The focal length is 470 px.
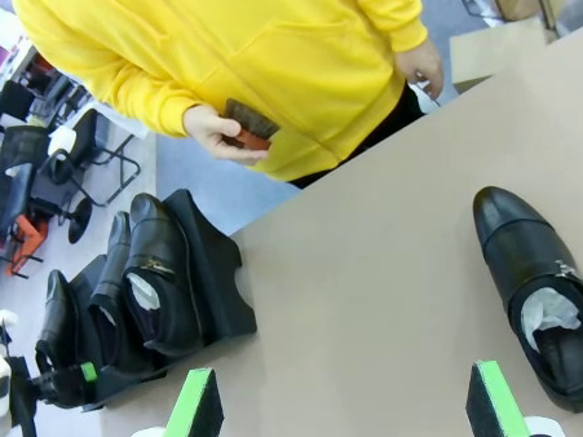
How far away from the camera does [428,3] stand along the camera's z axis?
1.964m

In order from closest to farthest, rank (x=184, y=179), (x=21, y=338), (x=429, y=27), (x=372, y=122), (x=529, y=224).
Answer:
(x=529, y=224)
(x=372, y=122)
(x=429, y=27)
(x=184, y=179)
(x=21, y=338)

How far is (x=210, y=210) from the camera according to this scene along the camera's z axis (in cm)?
237.2

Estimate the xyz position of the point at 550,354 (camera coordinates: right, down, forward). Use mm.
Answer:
(233, 123, 369)

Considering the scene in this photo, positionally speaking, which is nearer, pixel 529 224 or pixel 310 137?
pixel 529 224

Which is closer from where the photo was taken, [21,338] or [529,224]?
[529,224]

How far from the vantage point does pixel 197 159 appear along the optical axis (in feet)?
8.577

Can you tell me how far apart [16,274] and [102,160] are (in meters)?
1.440

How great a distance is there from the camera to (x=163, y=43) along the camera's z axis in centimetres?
62.9

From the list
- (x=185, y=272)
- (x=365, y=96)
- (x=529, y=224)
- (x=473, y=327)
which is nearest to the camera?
(x=529, y=224)

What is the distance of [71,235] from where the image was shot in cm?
330.5

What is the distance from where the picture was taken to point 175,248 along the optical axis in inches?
26.21

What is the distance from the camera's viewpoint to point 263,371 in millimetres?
657

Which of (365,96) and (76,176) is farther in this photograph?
(76,176)

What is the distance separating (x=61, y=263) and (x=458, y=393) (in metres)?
3.445

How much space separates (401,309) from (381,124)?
1.440 ft

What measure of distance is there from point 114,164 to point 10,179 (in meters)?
0.778

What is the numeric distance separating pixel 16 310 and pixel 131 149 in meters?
1.928

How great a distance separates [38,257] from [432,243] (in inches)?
154.26

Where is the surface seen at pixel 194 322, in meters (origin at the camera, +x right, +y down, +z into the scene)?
(-0.136, 0.143, 0.634)

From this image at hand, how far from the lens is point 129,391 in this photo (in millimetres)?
834

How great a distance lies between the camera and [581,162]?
47.7 cm

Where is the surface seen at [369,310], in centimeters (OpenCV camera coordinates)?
(9.8, 11.8, 58.8)
